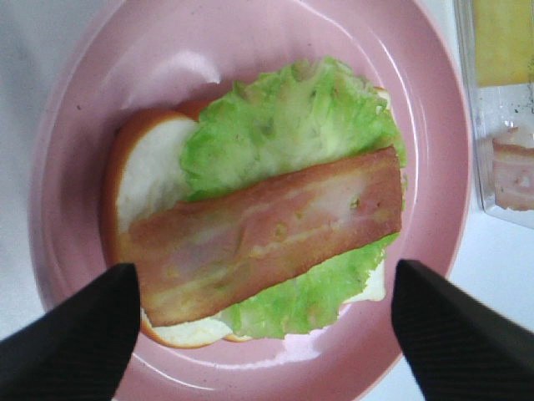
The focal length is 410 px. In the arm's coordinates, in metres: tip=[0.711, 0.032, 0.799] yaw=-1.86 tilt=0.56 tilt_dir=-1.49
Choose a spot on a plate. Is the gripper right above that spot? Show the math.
Plate: pixel (148, 53)
Going straight down, the gripper lands at: (218, 256)
Error right in the picture ≈ -0.015 m
Error up in the picture ≈ 0.072 m
Picture right, in the arm's axes = (cos(yaw), sin(yaw)) = (cos(-1.86), sin(-1.86)) = (-0.285, -0.958)
Picture up, in the arm's axes = (-sin(yaw), cos(yaw)) = (0.958, -0.285)
Move = error right × picture right + error up × picture up = -0.015 × (-0.285, -0.958) + 0.072 × (0.958, -0.285) = (0.073, -0.006) m
New position = tip + move = (0.711, 0.032) + (0.073, -0.006) = (0.784, 0.026) m
Length of the move = √(0.073² + (-0.006)²) = 0.073 m
Lined up (within 0.02 m)? 0.073 ≥ 0.02, so no
